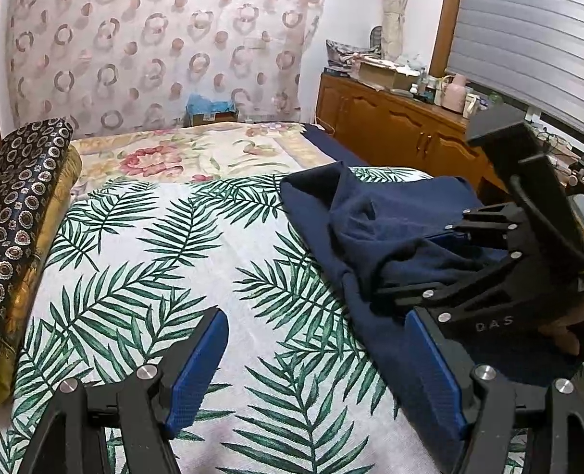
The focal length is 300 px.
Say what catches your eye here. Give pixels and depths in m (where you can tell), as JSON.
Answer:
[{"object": "navy garment", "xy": [386, 224]}, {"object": "leaf-print sheet", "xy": [189, 281], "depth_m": 0.224}, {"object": "circle-print curtain", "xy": [160, 31], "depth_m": 1.429}, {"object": "wooden cabinet", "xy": [401, 127], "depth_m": 1.536}, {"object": "floral cover", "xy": [189, 151], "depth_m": 1.055}, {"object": "shuttered window", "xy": [554, 41]}]

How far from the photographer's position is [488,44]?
1.25m

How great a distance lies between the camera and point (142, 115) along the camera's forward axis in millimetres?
1697

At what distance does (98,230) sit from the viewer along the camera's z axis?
0.26 m

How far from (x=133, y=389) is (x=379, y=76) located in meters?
1.96

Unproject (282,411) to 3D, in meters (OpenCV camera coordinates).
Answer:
(-0.007, 0.100, 0.151)

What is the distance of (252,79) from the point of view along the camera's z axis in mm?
1883

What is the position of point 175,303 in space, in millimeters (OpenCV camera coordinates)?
(-87, 48, 205)

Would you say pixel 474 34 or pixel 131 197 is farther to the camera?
pixel 474 34

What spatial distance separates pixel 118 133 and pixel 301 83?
138.7 cm

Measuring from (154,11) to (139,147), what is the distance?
112.1cm

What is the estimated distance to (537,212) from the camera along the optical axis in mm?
81

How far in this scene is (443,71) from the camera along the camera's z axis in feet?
5.33

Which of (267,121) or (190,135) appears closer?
(190,135)

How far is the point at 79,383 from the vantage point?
6.5 centimetres

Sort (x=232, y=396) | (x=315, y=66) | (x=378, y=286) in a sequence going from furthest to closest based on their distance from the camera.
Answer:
(x=315, y=66), (x=378, y=286), (x=232, y=396)

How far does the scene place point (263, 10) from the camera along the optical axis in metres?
1.60

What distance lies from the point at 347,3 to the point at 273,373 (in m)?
2.54
